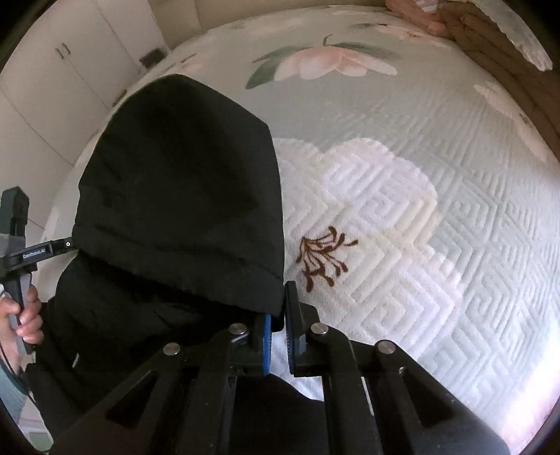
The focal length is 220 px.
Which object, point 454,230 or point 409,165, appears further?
point 409,165

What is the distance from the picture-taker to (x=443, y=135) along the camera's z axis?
5.40 inches

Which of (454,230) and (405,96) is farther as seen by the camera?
(405,96)

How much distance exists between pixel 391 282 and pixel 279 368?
7.7cm

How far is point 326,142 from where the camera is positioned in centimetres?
16.0

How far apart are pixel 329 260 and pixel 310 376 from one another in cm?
6.7

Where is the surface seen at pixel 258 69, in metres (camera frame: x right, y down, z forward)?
(-0.030, -0.258, 0.268)

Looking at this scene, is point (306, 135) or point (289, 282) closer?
point (289, 282)

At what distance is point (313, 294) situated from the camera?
0.12m

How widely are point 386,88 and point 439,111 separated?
65mm

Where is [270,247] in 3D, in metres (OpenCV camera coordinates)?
(-0.004, 0.007, 0.122)

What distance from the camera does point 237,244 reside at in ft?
0.40

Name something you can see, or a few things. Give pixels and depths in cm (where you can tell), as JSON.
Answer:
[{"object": "pale quilted bedspread", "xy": [420, 245], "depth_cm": 11.0}, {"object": "black hooded garment", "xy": [182, 182]}]

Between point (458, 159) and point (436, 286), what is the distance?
11.1cm

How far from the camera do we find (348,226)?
0.415ft

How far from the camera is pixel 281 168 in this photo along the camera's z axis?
6.25 inches

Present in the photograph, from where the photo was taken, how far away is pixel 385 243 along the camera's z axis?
116 millimetres

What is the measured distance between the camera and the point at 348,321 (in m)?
0.10
